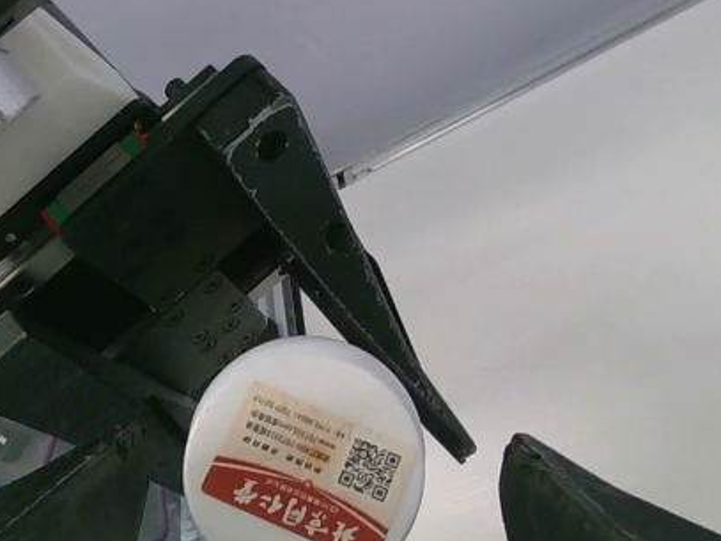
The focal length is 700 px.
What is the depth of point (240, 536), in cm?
11.5
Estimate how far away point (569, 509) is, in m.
0.104
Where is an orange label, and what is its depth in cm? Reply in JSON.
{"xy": [298, 465], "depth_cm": 11.7}
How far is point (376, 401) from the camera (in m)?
0.120
